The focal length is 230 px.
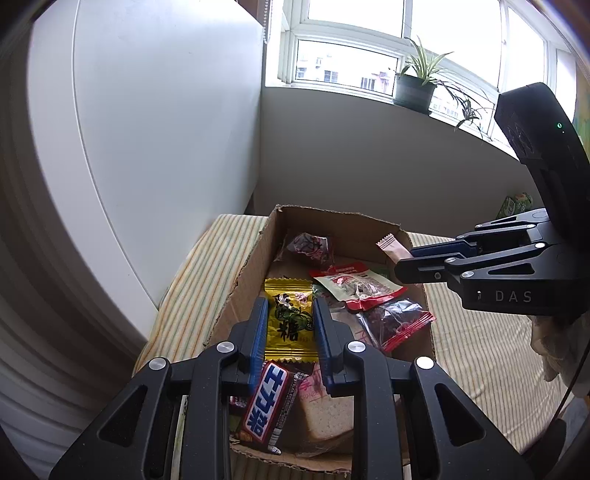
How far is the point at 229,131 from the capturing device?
38.2 cm

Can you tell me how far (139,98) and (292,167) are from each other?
62.8 centimetres

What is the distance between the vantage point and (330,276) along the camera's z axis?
0.252 meters

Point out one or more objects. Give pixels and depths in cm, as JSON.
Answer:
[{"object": "yellow candy packet", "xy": [290, 319], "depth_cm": 11.1}, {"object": "dark chocolate bar", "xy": [266, 401], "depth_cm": 12.3}, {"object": "red-and-white pouch", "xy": [356, 286], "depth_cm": 21.0}, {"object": "potted plant", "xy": [415, 89], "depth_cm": 51.2}, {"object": "white cabinet", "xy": [148, 129], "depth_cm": 15.4}]

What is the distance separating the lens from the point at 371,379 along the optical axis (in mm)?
60

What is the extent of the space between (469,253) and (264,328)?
0.507ft

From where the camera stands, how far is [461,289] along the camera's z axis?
0.338ft

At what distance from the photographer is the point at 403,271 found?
0.491 ft

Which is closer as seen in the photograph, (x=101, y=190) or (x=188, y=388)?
(x=188, y=388)

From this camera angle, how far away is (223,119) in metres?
0.340

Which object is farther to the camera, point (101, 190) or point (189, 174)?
point (189, 174)

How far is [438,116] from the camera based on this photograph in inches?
22.95

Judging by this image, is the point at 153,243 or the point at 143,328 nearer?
the point at 143,328

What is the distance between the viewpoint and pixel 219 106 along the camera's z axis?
0.305 m

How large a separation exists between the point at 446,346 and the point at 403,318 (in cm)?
11.1

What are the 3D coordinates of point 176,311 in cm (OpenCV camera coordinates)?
(-12.3, 7.2, 21.5)

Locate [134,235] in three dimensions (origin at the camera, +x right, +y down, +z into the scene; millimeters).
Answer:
(-137, -9, 165)

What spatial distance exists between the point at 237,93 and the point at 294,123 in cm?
28.7
